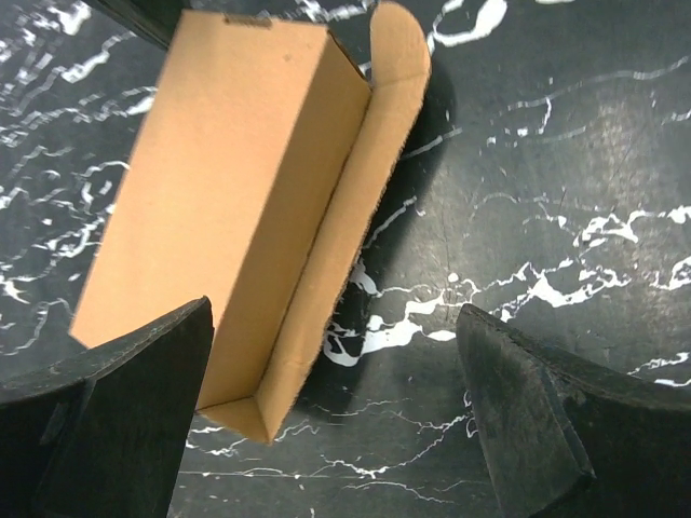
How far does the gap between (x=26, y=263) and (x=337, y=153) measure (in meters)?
0.28

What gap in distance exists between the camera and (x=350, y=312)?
21.4 cm

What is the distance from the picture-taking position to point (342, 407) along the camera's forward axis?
0.685 ft

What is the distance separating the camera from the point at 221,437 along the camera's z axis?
23.6 centimetres

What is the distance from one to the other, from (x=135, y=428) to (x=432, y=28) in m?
0.22

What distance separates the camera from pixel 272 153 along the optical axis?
7.11 inches

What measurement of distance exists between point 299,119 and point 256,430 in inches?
5.59

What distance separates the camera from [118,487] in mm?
87

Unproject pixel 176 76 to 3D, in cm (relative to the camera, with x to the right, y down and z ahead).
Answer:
(-8.1, -9.4, 21.2)

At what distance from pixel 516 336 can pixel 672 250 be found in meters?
0.10

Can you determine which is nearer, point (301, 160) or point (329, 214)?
point (301, 160)

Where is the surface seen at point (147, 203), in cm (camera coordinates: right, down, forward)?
(-9.5, -2.9, 21.0)

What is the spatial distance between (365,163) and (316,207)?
0.104 ft

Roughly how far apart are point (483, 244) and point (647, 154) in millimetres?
73

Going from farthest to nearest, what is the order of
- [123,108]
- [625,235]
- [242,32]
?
[123,108] > [242,32] > [625,235]

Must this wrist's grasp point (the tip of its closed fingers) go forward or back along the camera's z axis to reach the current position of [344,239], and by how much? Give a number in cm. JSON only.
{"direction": "forward", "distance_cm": 5.3}

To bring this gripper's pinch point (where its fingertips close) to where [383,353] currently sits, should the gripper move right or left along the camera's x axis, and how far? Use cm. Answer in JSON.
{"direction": "right", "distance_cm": 2.4}

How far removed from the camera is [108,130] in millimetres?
312

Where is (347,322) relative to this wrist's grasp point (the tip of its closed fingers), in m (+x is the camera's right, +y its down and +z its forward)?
(0.007, 0.012, 0.065)

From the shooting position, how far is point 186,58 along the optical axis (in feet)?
0.69

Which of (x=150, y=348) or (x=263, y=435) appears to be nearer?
(x=150, y=348)

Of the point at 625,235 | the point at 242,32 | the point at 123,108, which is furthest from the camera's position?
the point at 123,108

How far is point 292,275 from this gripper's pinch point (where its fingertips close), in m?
0.06

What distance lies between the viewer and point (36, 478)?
6.4 centimetres

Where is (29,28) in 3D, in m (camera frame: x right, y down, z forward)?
(-0.276, -0.209, 0.375)

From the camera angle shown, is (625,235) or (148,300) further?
(148,300)

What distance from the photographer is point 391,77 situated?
0.20 meters
